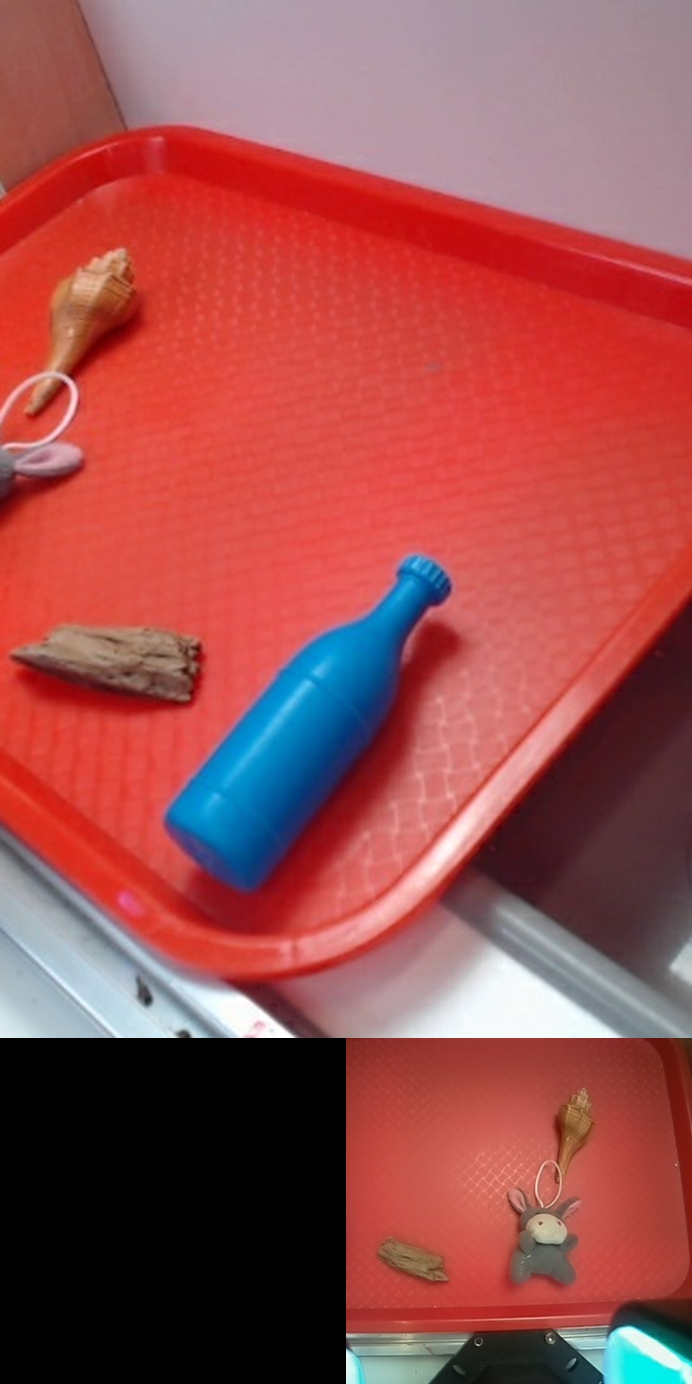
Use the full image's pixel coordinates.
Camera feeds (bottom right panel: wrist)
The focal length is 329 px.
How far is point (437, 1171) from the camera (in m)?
0.312
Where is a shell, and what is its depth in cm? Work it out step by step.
Pixel: (575, 1124)
Edges: (559, 1132), (590, 1132)
Size in the image = 590 - 559 = 31 px
Physical size ≈ 2.9 cm
Depth = focal length * physical size / size in the image = 329 * 2.9 / 31 = 30.8 cm
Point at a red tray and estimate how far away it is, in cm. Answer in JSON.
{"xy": [484, 1096], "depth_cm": 32.0}
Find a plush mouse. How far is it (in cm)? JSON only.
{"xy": [543, 1245], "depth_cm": 28.2}
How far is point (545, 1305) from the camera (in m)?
0.298
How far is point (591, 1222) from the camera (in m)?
0.309
